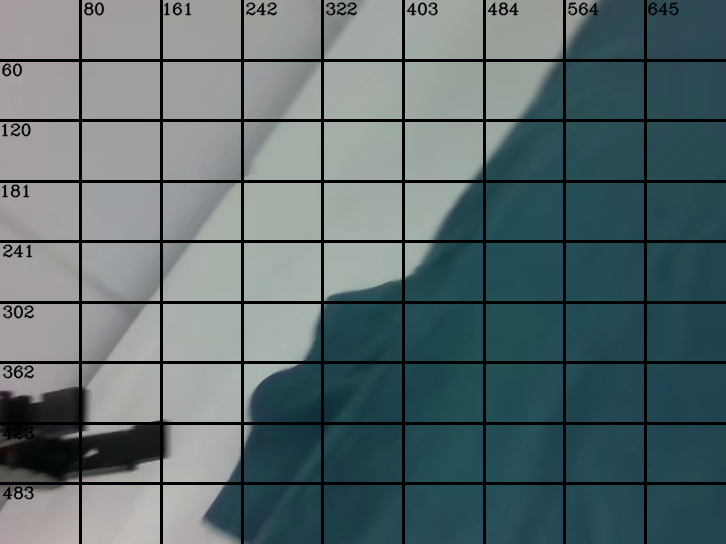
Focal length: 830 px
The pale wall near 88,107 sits thirty inches from the camera.
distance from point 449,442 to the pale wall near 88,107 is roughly twenty inches
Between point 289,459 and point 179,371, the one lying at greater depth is point 179,371.
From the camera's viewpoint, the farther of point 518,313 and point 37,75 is point 37,75.
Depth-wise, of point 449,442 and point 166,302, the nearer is point 449,442.
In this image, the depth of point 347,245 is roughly twenty-four inches.
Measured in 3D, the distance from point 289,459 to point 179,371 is eight inches.
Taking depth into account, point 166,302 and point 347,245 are ten inches apart.
